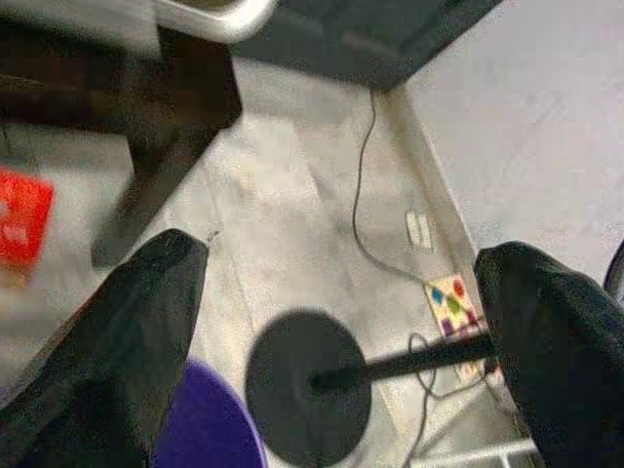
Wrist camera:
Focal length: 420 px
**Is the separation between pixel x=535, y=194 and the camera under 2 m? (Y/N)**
Y.

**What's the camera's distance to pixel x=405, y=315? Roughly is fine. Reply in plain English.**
Around 1.04 m.

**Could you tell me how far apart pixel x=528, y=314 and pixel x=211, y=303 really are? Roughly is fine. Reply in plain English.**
Around 0.73 m, point to point.

